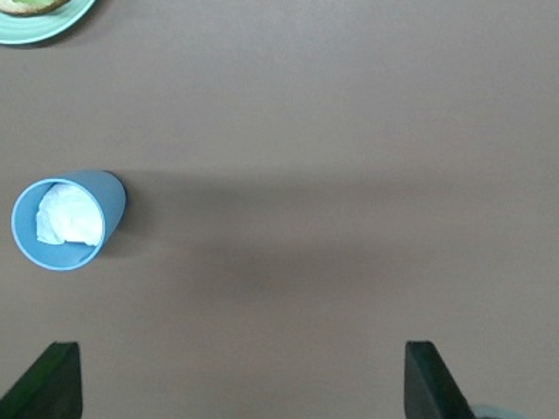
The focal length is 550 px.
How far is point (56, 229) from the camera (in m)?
0.496
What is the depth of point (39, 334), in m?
0.583
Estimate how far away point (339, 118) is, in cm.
54.7
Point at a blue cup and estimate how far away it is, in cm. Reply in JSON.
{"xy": [102, 188], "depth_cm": 49.7}
